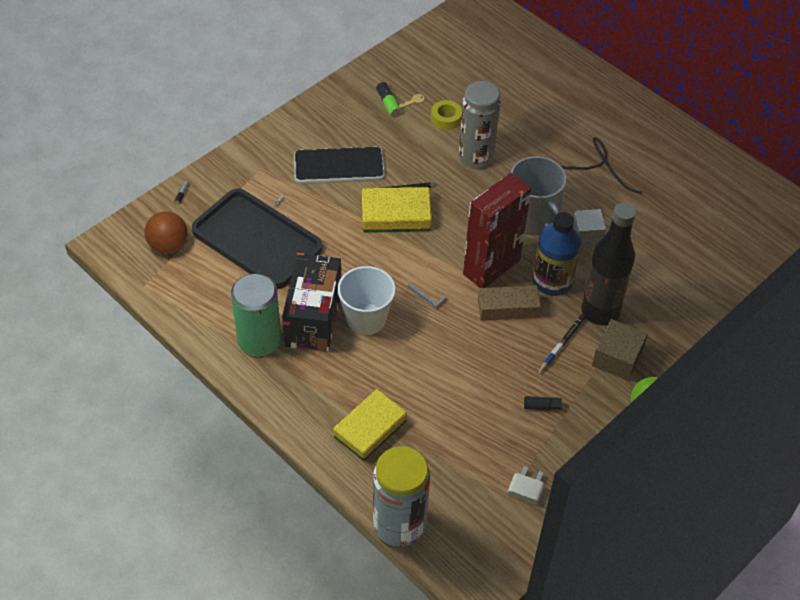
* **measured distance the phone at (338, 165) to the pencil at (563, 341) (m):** 0.5
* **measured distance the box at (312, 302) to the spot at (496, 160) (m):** 0.5
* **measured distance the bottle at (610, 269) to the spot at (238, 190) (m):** 0.6
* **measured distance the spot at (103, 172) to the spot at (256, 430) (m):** 1.6
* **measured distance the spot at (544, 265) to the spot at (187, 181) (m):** 0.6
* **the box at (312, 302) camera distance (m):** 1.9
